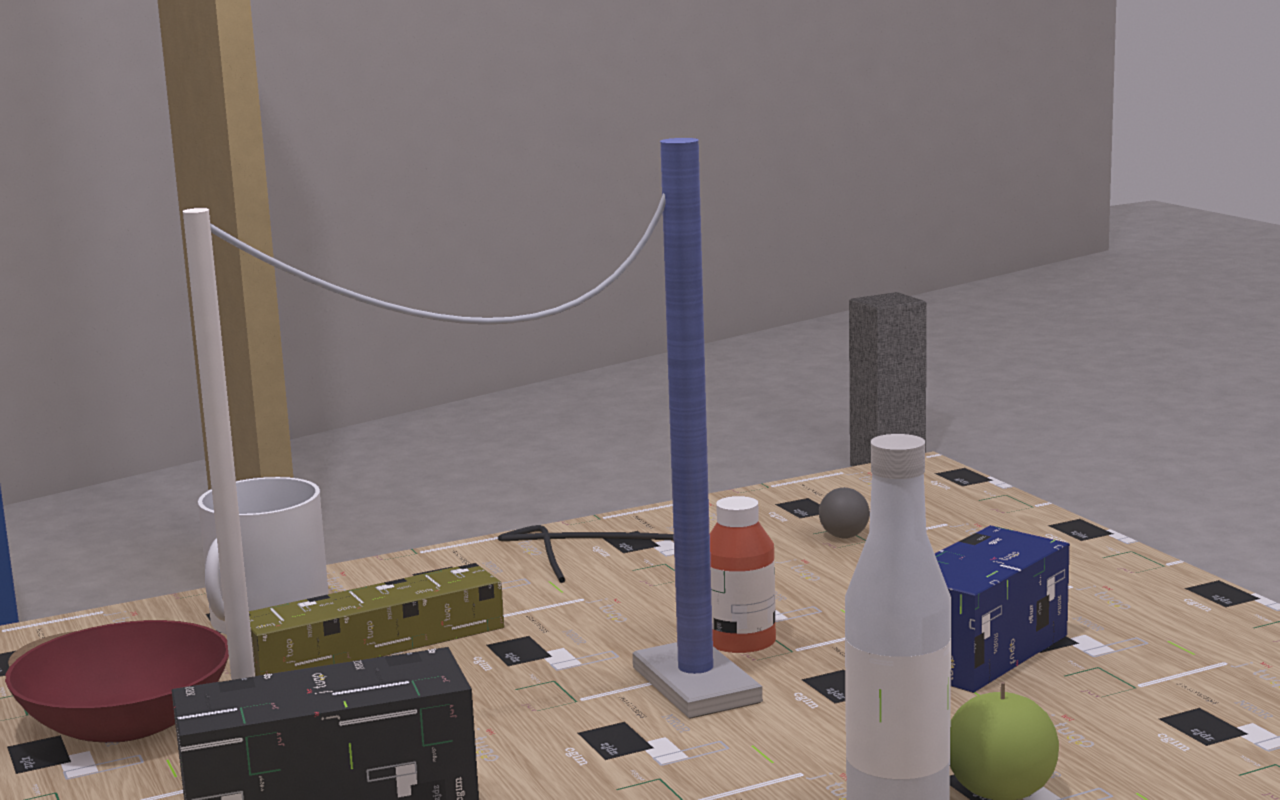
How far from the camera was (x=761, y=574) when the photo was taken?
132.0cm

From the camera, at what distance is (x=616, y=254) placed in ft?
16.298

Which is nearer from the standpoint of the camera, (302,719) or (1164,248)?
(302,719)

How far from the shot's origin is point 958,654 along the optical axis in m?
1.252

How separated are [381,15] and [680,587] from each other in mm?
3367

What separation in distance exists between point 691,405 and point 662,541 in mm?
372

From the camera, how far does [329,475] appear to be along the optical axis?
13.635 ft

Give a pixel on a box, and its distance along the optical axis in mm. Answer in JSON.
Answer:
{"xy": [1003, 601], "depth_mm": 1261}

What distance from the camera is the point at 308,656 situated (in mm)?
1320

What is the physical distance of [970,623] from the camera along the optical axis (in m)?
1.239

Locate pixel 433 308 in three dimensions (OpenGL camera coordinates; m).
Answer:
(-0.517, 0.229, -4.633)

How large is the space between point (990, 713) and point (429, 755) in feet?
1.076

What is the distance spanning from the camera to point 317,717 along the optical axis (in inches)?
40.70

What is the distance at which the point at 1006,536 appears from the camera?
1337mm

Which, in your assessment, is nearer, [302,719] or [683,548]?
[302,719]

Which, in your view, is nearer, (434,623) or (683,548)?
(683,548)

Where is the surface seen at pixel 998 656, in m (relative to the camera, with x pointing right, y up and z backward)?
(0.246, -0.176, -1.268)

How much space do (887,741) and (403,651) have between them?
44.1 cm
